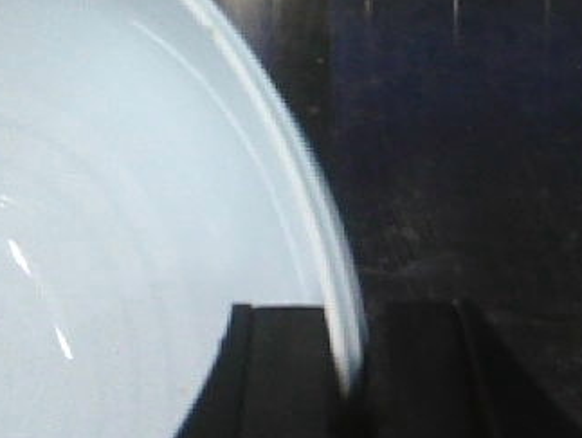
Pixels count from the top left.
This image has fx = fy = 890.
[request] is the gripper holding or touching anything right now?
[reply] it looks like its two dark fingers are on either side of the rim of a pale round dish, though it's hard to tell if they're actually touching it.
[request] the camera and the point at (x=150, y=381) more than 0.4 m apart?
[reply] No.
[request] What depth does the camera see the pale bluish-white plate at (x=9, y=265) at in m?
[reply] Approximately 0.161 m.
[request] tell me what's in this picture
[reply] a close-up of a shiny pale bluish-white round dish against a dark surface, with two black gripper fingers at its rim.
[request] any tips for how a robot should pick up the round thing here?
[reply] pinch it gently by the edge and keep it level as you lift so it doesn't slip or tip.
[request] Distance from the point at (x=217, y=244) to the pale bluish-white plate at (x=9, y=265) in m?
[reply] Approximately 0.041 m.
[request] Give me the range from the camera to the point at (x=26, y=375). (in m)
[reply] Approximately 0.159 m.
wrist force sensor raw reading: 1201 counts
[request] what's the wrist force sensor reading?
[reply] the wrist force sensor reads 1201 counts.
